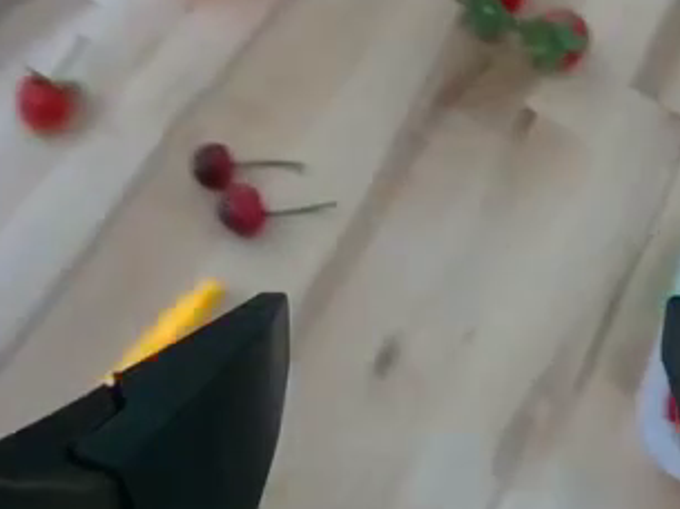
**Question:** Suppose the camera faces due south. Is the strawberry near column 554, row 34 on the west or east side of the small red berry near column 241, row 210?
A. east
B. west
**Answer:** B

**Question:** With zero at the image's left edge, would a horizontal ruler reading at the strawberry near column 554, row 34 exceed one at the small red berry near column 241, row 210?
A. yes
B. no
**Answer:** A

